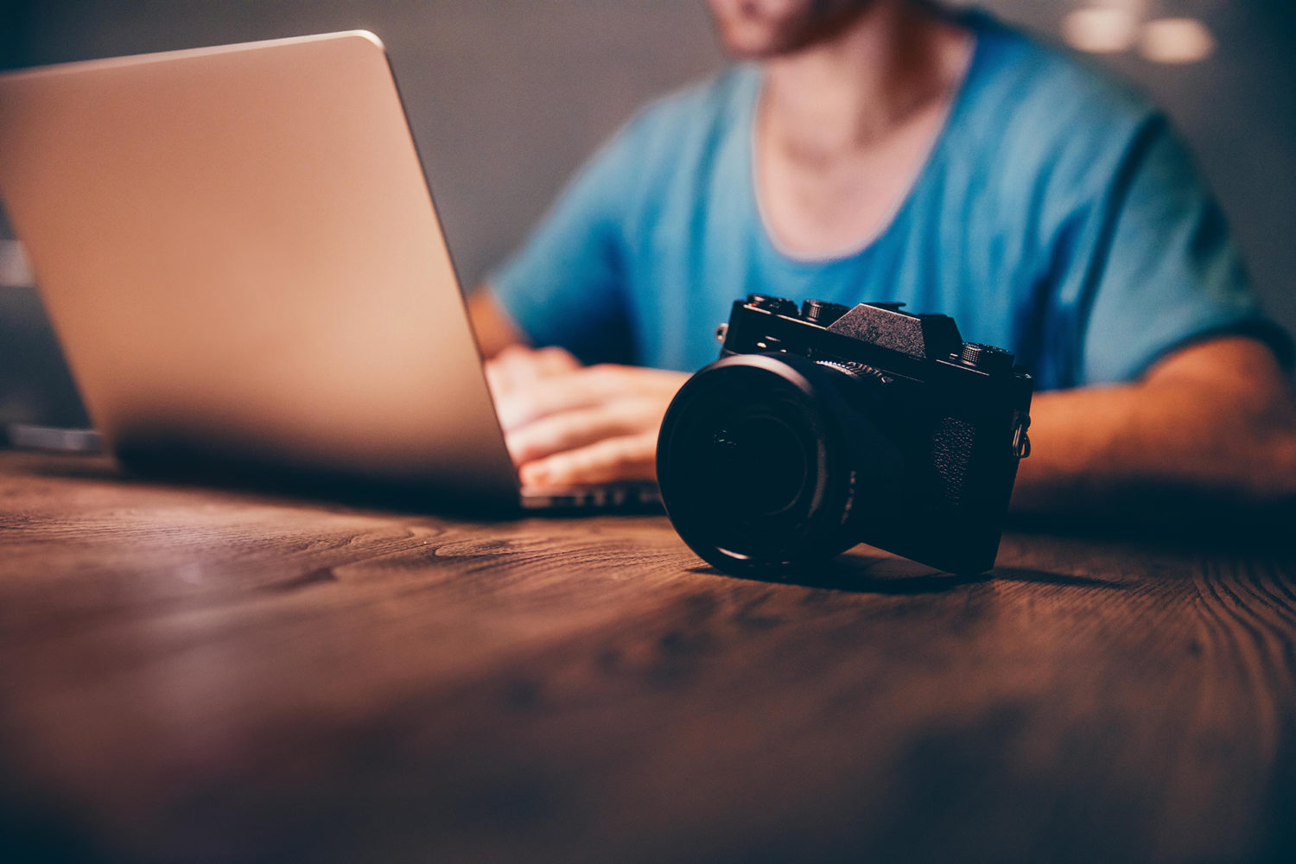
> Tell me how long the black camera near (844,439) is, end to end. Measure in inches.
4.9 inches
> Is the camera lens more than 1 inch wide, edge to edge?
yep
